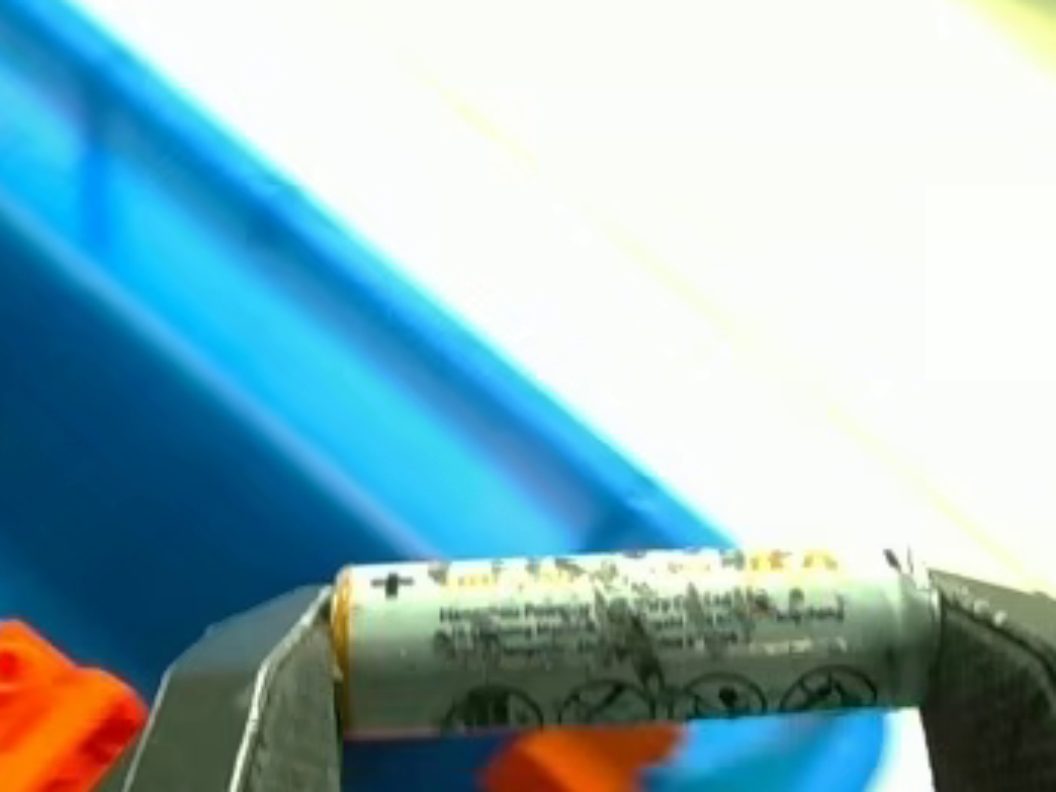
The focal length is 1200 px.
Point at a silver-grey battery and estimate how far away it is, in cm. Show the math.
Position in the image: (629, 644)
Endpoints: (339, 655), (936, 621)
Size in pixels = sqrt((936 - 339)**2 + (655 - 621)**2) = 598 px
Actual size ~ 4.7 cm
Depth = focal length * actual size / size in pixels = 1200 * 4.7 / 598 = 9.4 cm
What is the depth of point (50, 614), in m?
0.211
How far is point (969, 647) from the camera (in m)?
0.088
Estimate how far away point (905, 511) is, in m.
0.285
